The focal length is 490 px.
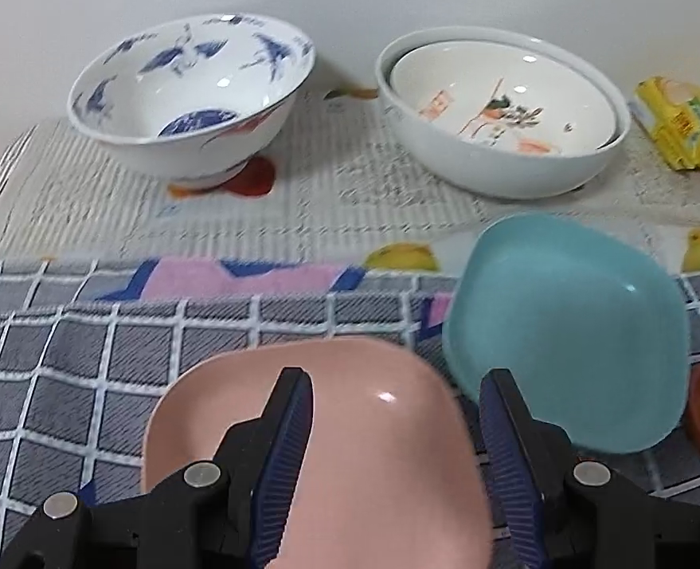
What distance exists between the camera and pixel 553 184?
0.30m

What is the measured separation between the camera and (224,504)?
76mm

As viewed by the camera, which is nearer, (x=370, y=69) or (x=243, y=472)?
(x=243, y=472)

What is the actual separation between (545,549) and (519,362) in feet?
0.67

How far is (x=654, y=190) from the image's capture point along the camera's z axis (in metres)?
0.36

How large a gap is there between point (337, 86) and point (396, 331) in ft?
0.88

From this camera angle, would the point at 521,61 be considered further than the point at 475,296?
Yes

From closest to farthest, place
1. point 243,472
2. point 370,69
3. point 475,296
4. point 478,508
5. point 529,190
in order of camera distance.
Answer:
1. point 243,472
2. point 478,508
3. point 475,296
4. point 529,190
5. point 370,69

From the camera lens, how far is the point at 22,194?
344mm

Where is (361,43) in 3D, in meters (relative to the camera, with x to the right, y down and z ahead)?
(0.007, -0.216, 0.403)

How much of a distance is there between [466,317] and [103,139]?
23.7cm

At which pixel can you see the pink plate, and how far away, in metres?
(341, 509), 0.208 metres

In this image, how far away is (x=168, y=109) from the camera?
373 mm

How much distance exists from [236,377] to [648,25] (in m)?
0.50

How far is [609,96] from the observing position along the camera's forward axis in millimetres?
337

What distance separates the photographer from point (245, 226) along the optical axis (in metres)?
0.32

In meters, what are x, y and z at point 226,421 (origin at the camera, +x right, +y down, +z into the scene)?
(-0.062, 0.068, 0.231)

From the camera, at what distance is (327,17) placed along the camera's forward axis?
38.2 cm
